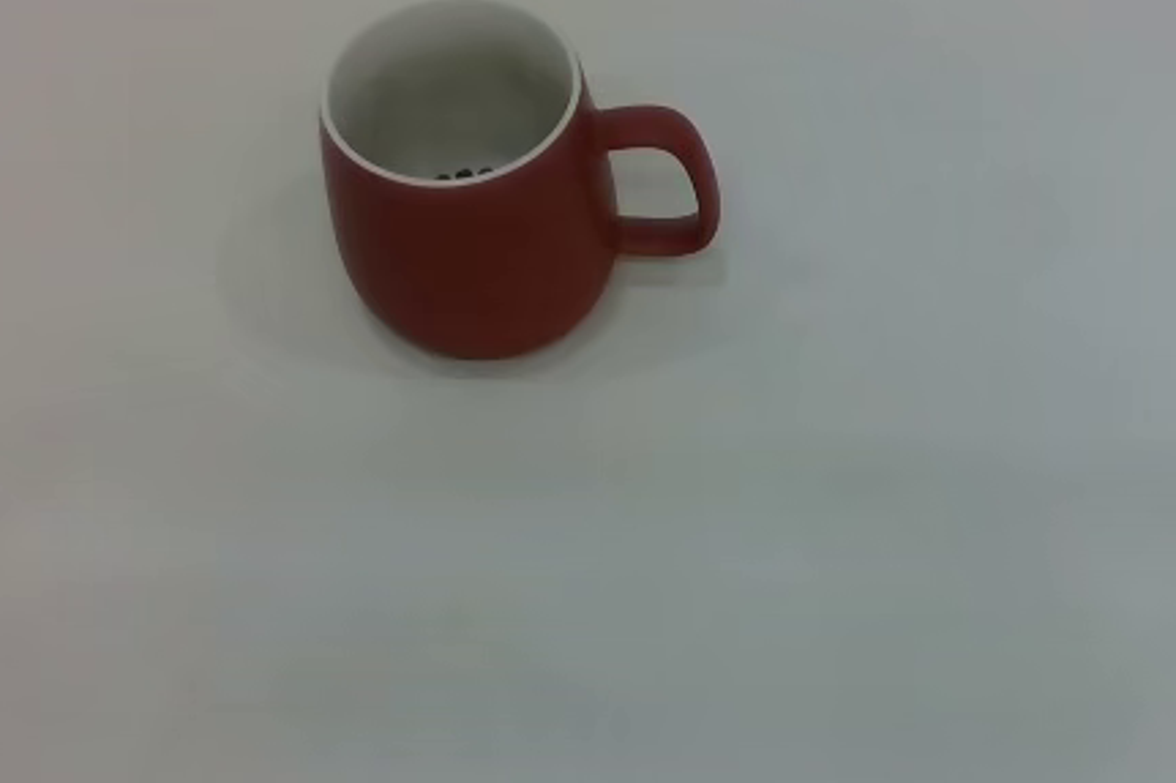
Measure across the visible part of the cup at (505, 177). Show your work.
True size ≈ 10.9 cm
Edge pixels: (400, 12), (588, 307)
Size in the image = sqrt((588 - 400)^2 + (307 - 12)^2) = 350 px
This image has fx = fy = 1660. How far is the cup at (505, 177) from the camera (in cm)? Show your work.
Depth = focal length * true size / size in the image = 1660 * 10.9 / 350 = 51.7 cm
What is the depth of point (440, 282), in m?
0.518
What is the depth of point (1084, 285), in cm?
57.9
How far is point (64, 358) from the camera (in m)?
0.557
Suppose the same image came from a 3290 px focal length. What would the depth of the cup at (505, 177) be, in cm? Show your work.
Depth = focal length * true size / size in the image = 3290 * 10.9 / 350 = 102.5 cm
